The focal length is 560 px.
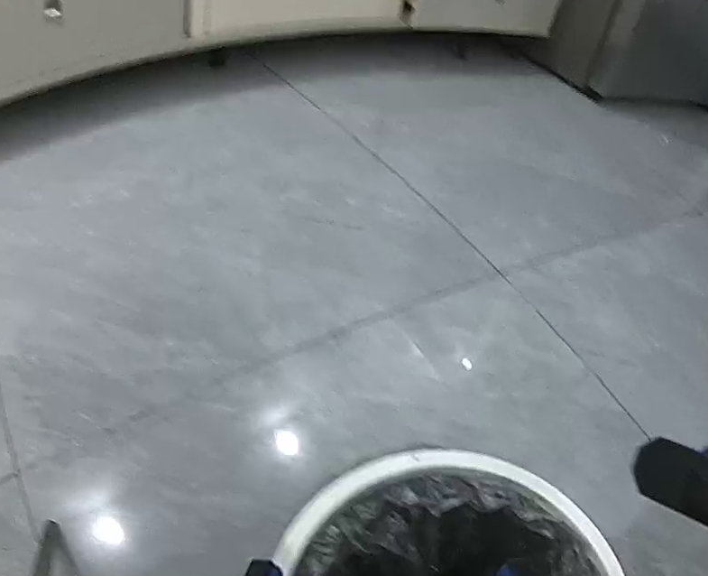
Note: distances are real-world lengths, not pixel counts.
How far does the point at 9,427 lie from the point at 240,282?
0.394 metres

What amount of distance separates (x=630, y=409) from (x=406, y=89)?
1030 millimetres

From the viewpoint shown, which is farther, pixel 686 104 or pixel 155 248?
pixel 686 104

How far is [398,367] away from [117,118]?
907mm

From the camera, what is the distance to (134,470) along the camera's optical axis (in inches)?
23.14

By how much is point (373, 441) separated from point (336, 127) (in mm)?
792

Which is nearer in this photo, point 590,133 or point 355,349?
point 355,349

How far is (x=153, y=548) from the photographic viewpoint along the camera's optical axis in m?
0.523

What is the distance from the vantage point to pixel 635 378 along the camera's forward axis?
802 millimetres

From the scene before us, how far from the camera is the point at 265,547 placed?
0.541 m

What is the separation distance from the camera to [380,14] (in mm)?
1427

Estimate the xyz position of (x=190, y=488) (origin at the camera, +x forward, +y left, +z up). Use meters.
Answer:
(0.580, 0.189, -0.219)

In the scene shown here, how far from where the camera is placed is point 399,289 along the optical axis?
85.7 centimetres

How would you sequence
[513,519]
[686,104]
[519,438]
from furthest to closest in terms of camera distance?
[686,104] > [519,438] > [513,519]

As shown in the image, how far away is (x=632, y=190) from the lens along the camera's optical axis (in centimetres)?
127.7

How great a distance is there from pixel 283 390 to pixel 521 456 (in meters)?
0.319

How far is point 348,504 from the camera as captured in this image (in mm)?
328

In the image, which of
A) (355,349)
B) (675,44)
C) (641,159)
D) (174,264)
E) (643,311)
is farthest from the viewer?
(675,44)

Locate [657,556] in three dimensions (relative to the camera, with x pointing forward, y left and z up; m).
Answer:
(0.579, -0.399, -0.330)

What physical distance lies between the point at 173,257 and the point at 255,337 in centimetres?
21.7

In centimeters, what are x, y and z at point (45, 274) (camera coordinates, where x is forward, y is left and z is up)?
(80.6, 49.7, 5.0)

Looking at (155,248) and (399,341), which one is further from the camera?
(155,248)

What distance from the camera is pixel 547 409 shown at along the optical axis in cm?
72.9
